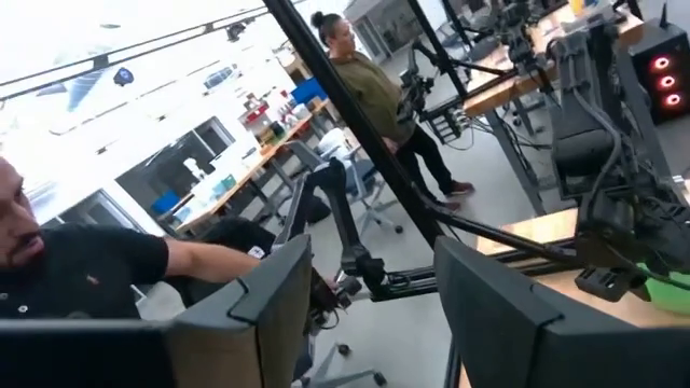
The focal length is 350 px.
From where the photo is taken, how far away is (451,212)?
738 mm

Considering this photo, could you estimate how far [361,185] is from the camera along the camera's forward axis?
285.3 centimetres

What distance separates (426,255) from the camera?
2.45 metres

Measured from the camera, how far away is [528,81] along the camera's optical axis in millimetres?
1624

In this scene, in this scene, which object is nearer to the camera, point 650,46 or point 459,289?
point 459,289

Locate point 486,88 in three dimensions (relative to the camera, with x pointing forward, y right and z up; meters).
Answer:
(1.818, 0.748, 0.555)

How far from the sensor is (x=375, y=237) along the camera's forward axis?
3035 millimetres

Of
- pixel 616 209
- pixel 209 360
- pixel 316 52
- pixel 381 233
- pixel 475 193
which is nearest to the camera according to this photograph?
pixel 209 360

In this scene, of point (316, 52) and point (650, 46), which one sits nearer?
point (316, 52)

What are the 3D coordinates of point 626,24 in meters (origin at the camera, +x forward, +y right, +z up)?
(1.390, 1.138, 0.686)

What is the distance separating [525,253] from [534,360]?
794 millimetres

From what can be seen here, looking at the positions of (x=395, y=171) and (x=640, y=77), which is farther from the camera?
(x=640, y=77)

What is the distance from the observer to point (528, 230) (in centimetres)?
83.0

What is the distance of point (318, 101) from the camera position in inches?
200.58

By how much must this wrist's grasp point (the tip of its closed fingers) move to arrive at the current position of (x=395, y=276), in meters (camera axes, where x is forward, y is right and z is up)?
(0.858, 0.132, -0.207)

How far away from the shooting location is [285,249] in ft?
0.30

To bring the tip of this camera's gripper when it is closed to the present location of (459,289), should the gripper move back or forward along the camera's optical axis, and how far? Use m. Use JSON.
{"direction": "back", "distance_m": 0.021}

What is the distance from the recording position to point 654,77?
1.86m

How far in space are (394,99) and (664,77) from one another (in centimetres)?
143.6

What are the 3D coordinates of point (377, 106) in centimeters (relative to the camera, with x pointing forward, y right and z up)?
(199.8, 19.6, 50.8)

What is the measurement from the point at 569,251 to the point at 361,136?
1.540 feet

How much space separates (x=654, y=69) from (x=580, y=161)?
209.9 cm

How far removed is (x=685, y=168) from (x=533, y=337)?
2.22m

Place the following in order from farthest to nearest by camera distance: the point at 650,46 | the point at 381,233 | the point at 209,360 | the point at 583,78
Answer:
the point at 381,233
the point at 650,46
the point at 583,78
the point at 209,360

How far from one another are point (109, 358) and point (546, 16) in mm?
2087

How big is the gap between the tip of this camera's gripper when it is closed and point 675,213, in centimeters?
47.9

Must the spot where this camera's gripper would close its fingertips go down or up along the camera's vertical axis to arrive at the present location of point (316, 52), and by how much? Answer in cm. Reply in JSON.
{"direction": "up", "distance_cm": 28.0}
